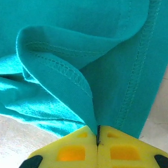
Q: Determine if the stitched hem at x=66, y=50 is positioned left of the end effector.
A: yes
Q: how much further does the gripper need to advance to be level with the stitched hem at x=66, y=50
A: Around 27 mm forward.
